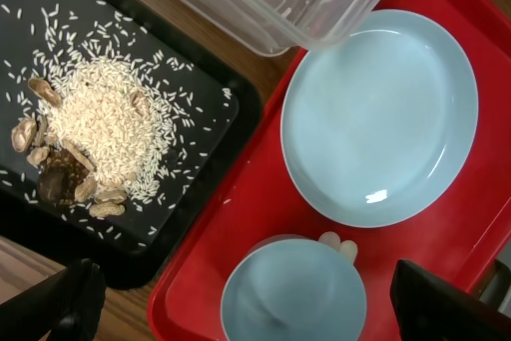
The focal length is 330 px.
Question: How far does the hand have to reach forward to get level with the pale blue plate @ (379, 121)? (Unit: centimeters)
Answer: 21.1 centimeters

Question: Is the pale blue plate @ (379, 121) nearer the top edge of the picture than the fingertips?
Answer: Yes

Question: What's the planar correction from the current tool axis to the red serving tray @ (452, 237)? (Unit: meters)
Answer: 0.218 meters right and 0.150 meters down

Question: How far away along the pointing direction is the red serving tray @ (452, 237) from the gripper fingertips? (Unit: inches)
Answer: 7.9 inches

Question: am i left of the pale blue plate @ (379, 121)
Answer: Yes

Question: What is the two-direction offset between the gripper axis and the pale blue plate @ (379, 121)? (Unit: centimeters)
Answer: 12.1 centimeters right and 2.4 centimeters down

